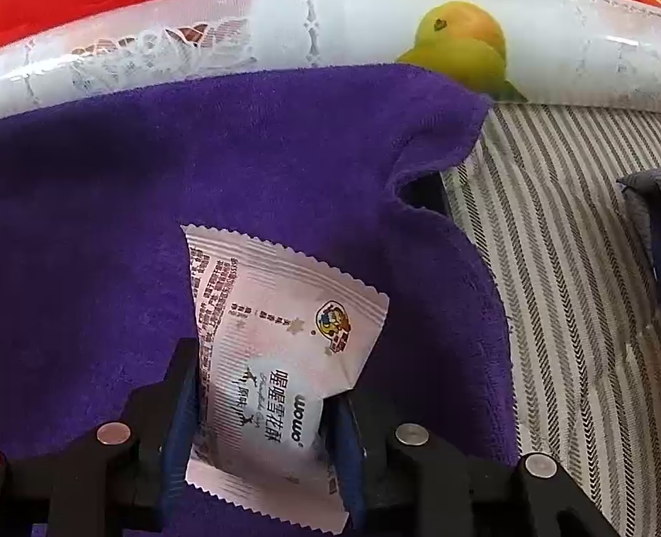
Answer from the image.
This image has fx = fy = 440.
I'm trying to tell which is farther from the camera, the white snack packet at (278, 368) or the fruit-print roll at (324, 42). Probably the fruit-print roll.
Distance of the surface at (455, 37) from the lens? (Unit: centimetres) 15.0 centimetres.
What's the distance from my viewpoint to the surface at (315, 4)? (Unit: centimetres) 14.6 centimetres or so.
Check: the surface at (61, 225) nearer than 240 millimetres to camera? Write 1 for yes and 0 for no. 1
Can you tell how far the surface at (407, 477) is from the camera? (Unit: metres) Roughly 0.072 metres.
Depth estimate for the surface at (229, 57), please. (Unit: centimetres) The camera is 15.0 centimetres from the surface at (229, 57).
